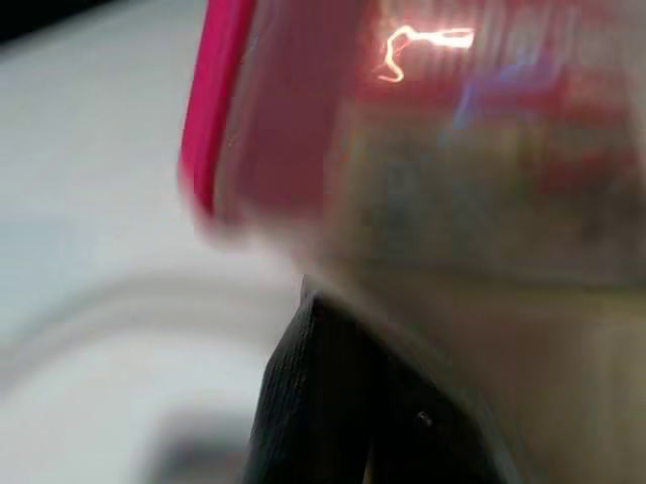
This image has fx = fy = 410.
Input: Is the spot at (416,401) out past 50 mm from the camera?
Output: yes
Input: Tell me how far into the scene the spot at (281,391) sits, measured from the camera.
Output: about 65 mm
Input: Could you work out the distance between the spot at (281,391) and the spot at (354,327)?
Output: about 17 mm
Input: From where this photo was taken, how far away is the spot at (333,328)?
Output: about 71 mm
